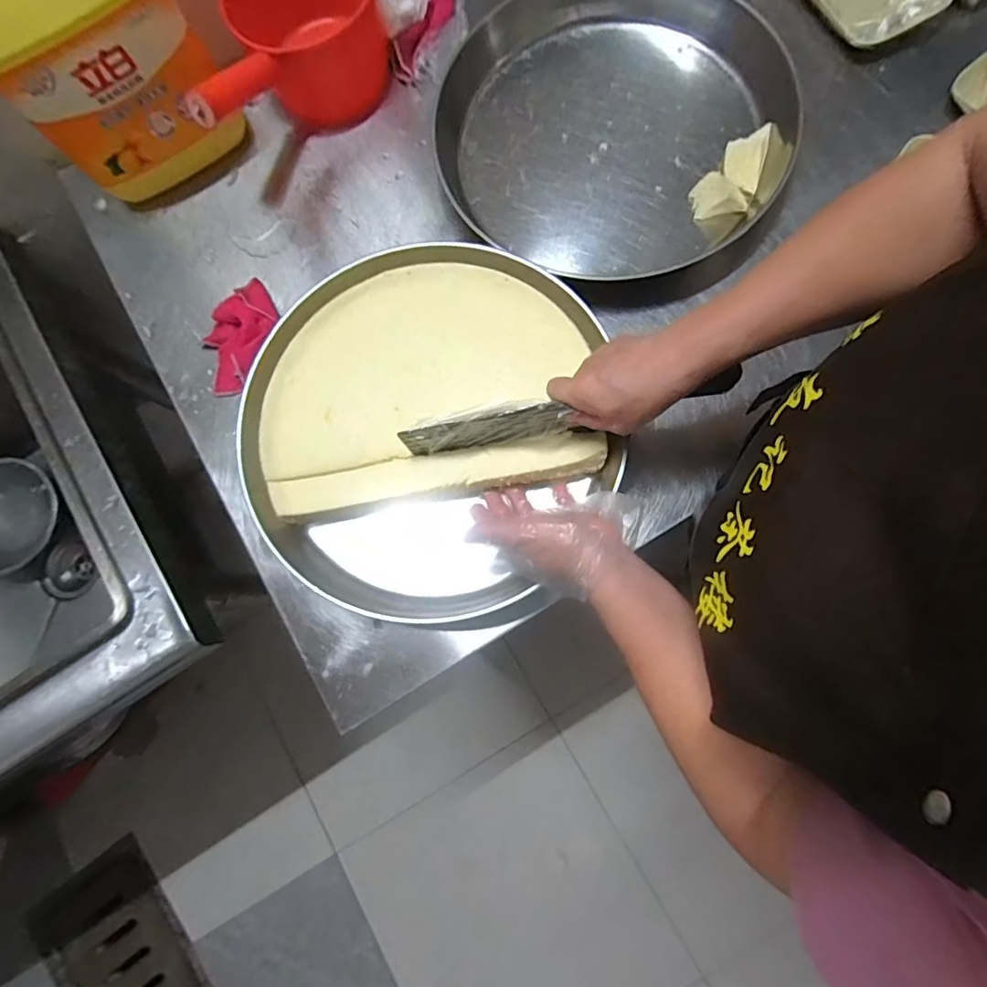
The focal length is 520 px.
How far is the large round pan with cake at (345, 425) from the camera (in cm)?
54.4
